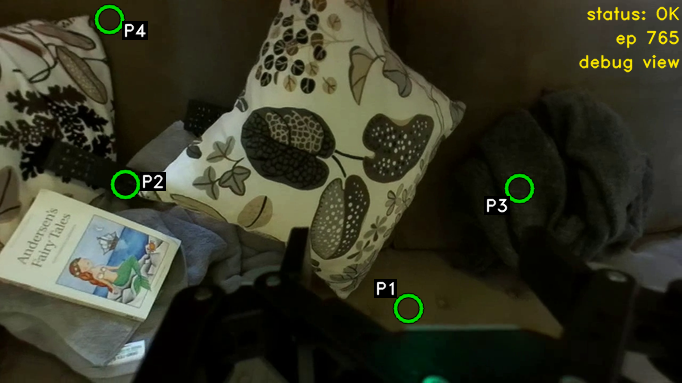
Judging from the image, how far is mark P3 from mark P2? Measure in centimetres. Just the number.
69.5

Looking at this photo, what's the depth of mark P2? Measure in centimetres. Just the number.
63.5

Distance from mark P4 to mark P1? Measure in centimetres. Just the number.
74.0

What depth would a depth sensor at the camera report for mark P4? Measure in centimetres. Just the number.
64.8

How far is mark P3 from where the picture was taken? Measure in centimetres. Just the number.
74.1

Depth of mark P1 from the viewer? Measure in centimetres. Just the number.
77.3

